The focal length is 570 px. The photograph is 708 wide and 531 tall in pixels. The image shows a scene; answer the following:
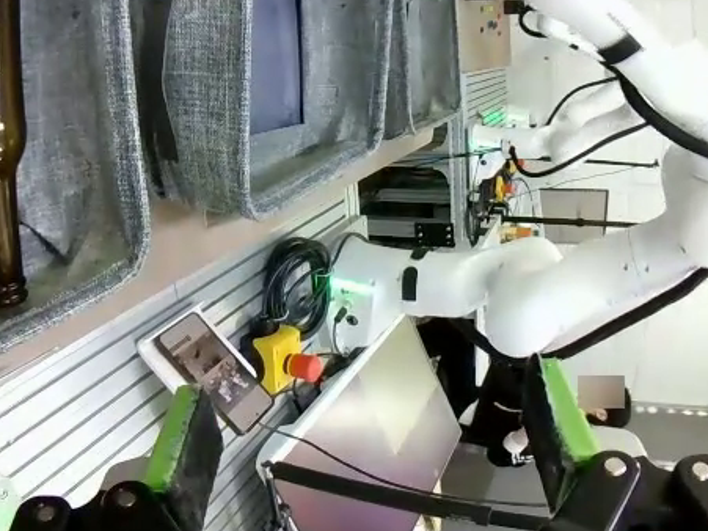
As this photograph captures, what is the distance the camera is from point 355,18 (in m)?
0.580

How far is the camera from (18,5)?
0.776ft

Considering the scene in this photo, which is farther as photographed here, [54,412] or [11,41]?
[54,412]

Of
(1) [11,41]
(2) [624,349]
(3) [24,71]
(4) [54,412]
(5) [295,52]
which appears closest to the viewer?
(1) [11,41]

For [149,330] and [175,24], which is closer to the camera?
[175,24]

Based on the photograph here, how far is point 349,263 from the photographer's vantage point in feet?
3.223

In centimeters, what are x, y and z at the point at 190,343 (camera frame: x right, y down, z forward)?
(-18.9, 9.1, 63.9)

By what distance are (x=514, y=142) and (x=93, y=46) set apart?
6.503 feet

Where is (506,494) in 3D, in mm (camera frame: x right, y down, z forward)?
(893, 1346, 3091)

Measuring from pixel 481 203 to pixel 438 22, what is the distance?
1236 millimetres

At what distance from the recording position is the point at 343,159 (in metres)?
0.563

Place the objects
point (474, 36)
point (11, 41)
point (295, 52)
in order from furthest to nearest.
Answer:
point (474, 36) → point (295, 52) → point (11, 41)

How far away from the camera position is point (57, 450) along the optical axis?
0.496 meters

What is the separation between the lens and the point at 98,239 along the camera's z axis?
32.9cm

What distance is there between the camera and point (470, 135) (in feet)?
6.400

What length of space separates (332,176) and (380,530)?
76.2 centimetres

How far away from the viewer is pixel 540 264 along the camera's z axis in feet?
2.763

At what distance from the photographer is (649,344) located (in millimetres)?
3508

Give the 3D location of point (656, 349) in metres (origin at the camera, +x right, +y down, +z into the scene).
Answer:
(2.067, 0.593, 3.495)

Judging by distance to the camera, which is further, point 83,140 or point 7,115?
point 83,140

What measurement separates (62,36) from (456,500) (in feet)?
1.924

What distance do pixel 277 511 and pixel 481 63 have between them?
6.179 feet

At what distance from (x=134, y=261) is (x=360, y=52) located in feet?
1.276
